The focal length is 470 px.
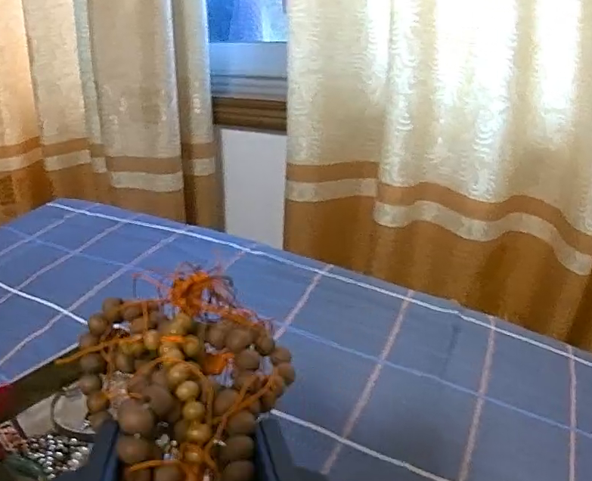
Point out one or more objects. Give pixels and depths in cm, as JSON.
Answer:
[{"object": "blue checked tablecloth", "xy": [538, 444], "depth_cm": 29.3}]

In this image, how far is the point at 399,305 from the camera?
43.0 centimetres

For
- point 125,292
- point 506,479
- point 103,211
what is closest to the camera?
point 506,479

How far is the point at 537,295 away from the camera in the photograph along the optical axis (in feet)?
2.455

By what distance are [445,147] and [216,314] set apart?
636 mm

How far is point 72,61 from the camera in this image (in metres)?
0.884

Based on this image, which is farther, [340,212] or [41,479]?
[340,212]

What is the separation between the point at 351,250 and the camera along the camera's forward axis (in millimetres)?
869

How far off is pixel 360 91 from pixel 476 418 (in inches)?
22.69

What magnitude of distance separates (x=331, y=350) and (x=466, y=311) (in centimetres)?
15.4

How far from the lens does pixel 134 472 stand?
0.091 meters

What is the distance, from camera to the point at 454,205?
71.2cm

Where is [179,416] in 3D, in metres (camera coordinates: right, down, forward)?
(-0.028, 0.043, 0.105)

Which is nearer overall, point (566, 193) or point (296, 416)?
point (296, 416)

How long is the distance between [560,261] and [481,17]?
0.392m

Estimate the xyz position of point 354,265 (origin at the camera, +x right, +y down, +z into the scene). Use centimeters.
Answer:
(11.1, 4.5, 87.4)

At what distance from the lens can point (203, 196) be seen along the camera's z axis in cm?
93.1

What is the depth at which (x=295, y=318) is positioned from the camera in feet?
1.332
